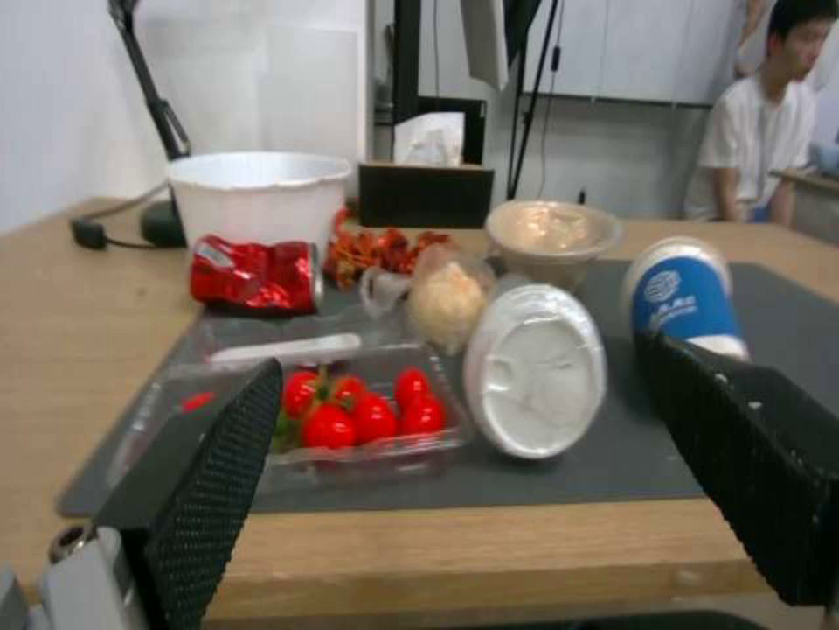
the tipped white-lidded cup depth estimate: 10 inches.
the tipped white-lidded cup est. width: 3 inches.
